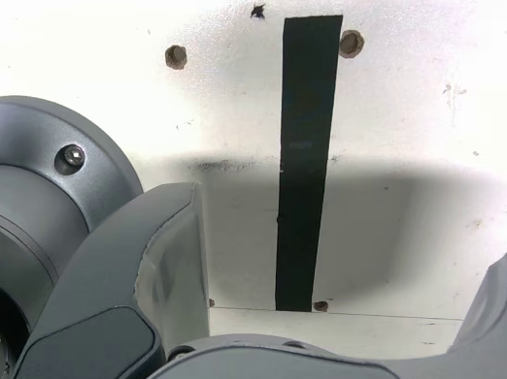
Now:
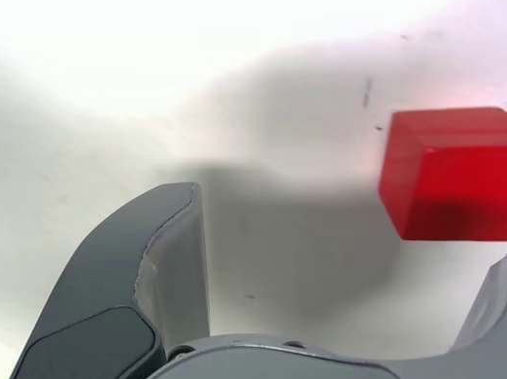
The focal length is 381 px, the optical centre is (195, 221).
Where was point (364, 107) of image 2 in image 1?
out of view
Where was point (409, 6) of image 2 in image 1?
out of view
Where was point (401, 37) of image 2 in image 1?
out of view
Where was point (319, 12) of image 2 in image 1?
out of view
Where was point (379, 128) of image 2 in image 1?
out of view
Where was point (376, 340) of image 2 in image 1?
out of view
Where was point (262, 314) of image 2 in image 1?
out of view
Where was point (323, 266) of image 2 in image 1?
out of view
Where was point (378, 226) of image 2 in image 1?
out of view
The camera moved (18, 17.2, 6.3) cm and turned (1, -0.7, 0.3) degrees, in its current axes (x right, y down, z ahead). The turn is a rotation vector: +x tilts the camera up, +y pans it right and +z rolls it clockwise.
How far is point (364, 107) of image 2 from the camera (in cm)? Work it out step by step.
In image 1: out of view, so can't triangulate
Estimated depth: about 16.2 cm
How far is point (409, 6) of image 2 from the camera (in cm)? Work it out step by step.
In image 1: out of view, so can't triangulate
Estimated depth: about 14.0 cm
